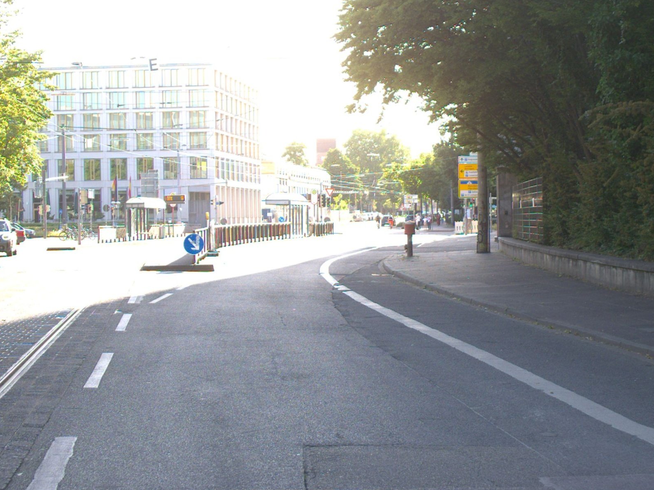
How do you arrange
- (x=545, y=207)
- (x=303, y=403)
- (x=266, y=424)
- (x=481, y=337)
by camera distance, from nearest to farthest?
(x=266, y=424) → (x=303, y=403) → (x=481, y=337) → (x=545, y=207)

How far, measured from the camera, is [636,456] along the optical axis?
9287mm

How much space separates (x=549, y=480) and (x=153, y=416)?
12.0 ft

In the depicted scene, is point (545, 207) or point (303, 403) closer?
point (303, 403)

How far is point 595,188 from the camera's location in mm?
33026

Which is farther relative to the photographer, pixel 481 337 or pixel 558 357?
pixel 481 337

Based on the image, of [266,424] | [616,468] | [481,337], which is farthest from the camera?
[481,337]

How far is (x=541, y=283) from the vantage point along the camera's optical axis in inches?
1153

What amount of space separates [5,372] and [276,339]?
426 centimetres

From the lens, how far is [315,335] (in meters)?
18.3

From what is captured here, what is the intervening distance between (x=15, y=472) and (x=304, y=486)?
1.83 m

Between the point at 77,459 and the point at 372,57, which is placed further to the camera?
the point at 372,57

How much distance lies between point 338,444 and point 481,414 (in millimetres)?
1913

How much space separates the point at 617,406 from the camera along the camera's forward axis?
11.7m

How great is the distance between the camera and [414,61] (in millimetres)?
33485

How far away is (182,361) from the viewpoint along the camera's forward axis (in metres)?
14.9

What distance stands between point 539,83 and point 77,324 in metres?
17.3

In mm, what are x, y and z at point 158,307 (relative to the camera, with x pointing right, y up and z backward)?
(-2792, -1034, -23360)

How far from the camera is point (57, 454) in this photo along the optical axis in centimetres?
923

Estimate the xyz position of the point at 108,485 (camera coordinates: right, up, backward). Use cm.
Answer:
(-127, -139, -818)

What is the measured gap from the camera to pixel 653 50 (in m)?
21.9

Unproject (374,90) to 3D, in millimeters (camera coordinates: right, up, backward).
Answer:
(1455, 4691, -43121)

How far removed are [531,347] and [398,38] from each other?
16846 millimetres
